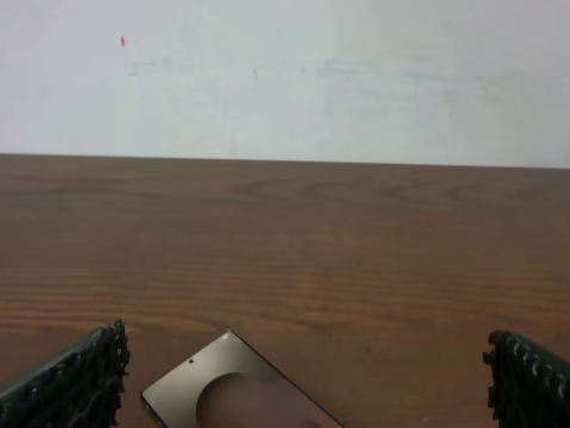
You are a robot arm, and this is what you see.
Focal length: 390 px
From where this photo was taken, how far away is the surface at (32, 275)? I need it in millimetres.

367 mm

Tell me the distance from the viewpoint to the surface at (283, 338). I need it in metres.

0.309 m

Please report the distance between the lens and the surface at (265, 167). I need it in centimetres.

59.2 cm

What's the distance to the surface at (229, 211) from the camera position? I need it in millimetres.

476 mm

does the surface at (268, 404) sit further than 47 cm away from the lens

No

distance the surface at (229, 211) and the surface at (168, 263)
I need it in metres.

0.113 m

